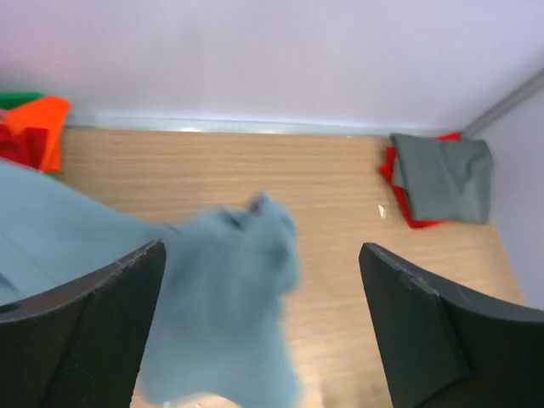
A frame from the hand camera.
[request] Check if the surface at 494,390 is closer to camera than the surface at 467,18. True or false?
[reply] true
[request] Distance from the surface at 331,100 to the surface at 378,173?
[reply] I get 19.5 cm.
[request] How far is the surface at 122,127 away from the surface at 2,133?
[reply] Somewhere around 19.5 cm.
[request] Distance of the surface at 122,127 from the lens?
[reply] 63.5 cm, roughly.
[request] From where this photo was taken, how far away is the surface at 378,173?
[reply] The surface at 378,173 sits about 74.8 cm away.
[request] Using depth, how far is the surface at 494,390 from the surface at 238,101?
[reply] I get 64.9 cm.
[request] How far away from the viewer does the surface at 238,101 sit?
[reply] It's 65.8 cm away.
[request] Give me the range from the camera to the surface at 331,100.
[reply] It's about 69.7 cm away.
